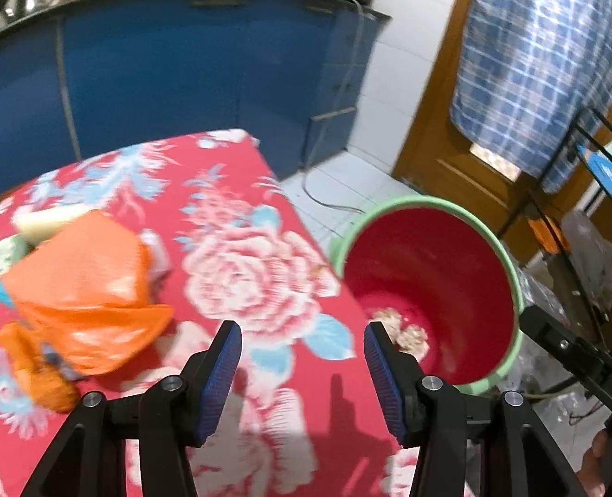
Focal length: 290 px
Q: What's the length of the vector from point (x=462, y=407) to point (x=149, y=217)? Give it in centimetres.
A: 27.5 cm
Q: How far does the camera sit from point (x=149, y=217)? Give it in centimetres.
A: 24.4 cm
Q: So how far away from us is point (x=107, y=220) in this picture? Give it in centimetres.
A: 15.8 cm
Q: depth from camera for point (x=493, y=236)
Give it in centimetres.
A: 31.9 cm
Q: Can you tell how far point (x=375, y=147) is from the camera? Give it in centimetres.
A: 140.7 cm
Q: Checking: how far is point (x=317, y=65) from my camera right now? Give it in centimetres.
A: 88.2 cm
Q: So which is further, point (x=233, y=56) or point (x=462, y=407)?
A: Point (x=233, y=56)
